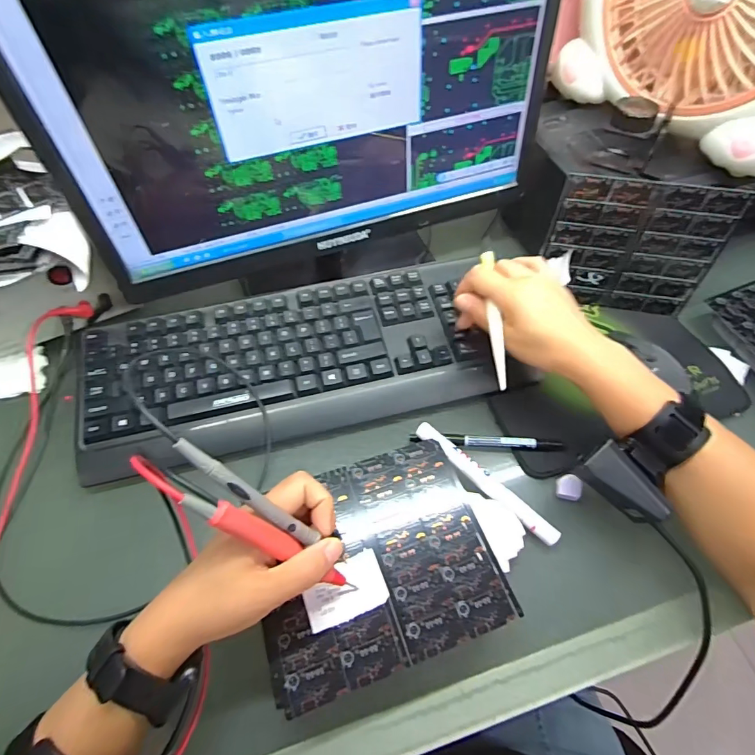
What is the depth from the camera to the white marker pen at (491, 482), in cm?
38.4
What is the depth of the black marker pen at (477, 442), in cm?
41.0
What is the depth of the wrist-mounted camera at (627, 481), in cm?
34.3
